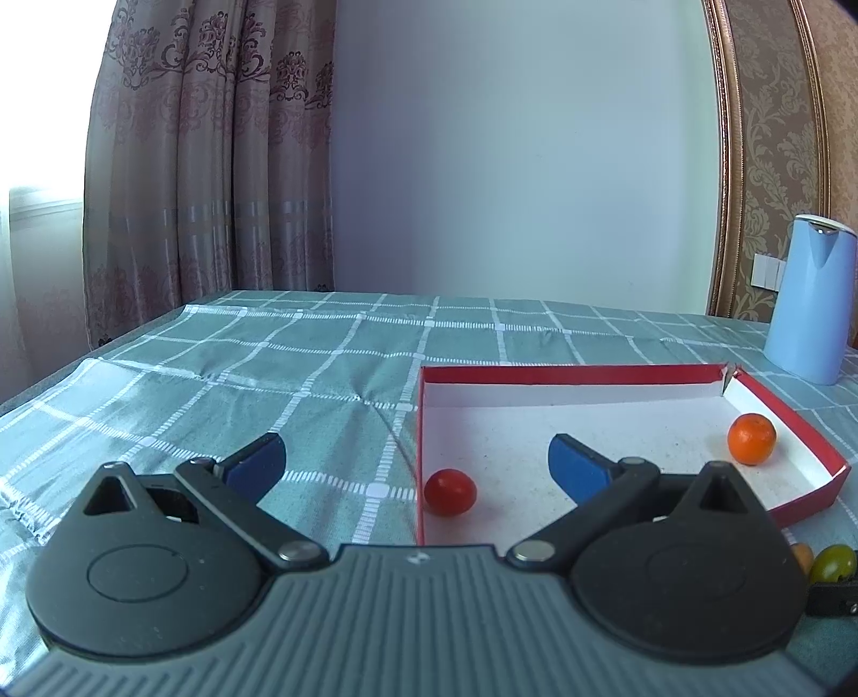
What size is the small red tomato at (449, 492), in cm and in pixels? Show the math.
True size ≈ 2.8 cm
Endpoints: (423, 492), (476, 492)
Size in pixels = 476 - 423 = 53 px
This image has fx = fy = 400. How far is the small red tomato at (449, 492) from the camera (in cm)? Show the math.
Distance = focal length · true size / size in pixels = 400 · 2.8 / 53 = 21.1 cm
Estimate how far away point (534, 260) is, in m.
1.138
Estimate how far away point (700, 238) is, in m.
0.915
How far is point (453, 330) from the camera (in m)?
0.503
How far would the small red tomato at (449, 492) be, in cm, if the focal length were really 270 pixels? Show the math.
Distance = focal length · true size / size in pixels = 270 · 2.8 / 53 = 14.3 cm
